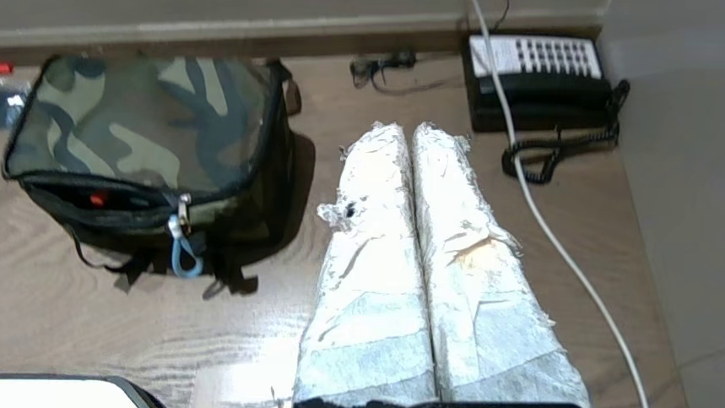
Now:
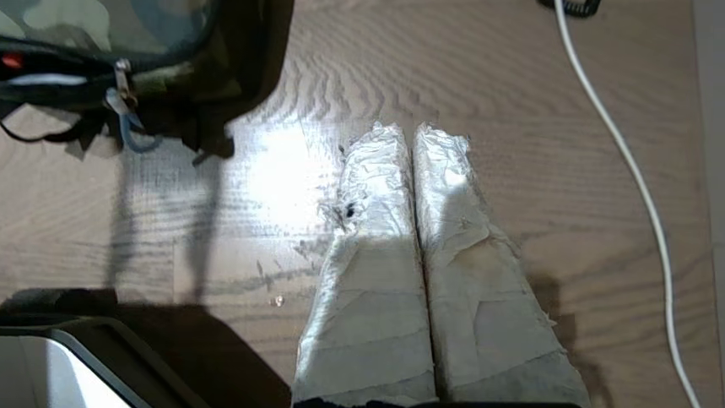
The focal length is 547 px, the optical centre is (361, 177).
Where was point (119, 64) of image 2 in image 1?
[182, 197]
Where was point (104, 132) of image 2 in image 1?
[149, 270]
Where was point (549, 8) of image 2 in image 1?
[513, 177]
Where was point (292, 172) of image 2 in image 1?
[306, 305]
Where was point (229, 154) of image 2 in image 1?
[253, 289]
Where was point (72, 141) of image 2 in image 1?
[122, 274]
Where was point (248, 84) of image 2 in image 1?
[274, 231]
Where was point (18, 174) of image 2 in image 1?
[69, 304]
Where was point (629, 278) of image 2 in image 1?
[608, 400]
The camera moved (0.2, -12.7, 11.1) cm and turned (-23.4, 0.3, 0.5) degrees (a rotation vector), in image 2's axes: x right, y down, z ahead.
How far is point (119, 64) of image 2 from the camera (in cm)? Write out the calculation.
Same point in image 1: (182, 197)
Lens distortion: small
Corrected for the turn = (182, 197) rotated by (23.4, -0.3, -0.5) degrees = (165, -35)
Disparity in y = -35 - 64 = -99 px
Pixels from centre = -35 - 177 = -212 px
Depth = (focal length * move down - pixels from centre * move ahead) / disparity = (547 * (-12.7) - (-212) * 11.1) / (-99) = (-6946.9 - (-2353.2)) / (-99) = -4593.7 / (-99) = 46.4 cm
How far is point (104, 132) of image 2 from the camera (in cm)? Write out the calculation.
Same point in image 1: (149, 270)
Lens distortion: small
Corrected for the turn = (149, 270) rotated by (23.4, -0.3, -0.5) degrees = (142, 45)
Disparity in y = 45 - 132 = -87 px
Pixels from centre = 45 - 177 = -132 px
Depth = (focal length * move down - pixels from centre * move ahead) / disparity = (547 * (-12.7) - (-132) * 11.1) / (-87) = (-6946.9 - (-1465.2)) / (-87) = -5481.7 / (-87) = 63.0 cm
